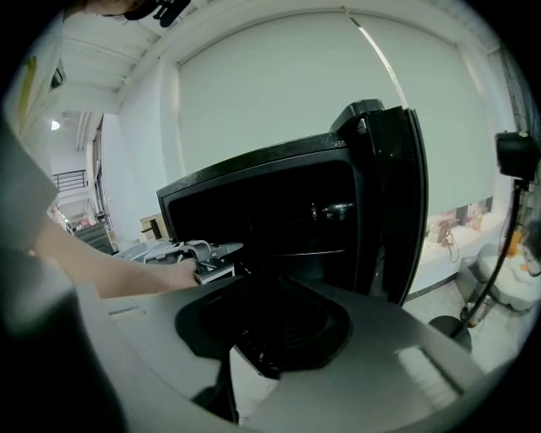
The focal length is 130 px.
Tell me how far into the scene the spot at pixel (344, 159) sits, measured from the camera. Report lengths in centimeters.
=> Approximately 12 centimeters.
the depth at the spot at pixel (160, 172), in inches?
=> Approximately 30 inches.
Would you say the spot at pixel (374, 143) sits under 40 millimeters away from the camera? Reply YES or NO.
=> NO.
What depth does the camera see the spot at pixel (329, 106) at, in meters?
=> Approximately 0.57 meters.
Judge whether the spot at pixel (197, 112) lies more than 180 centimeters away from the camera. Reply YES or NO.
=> NO.
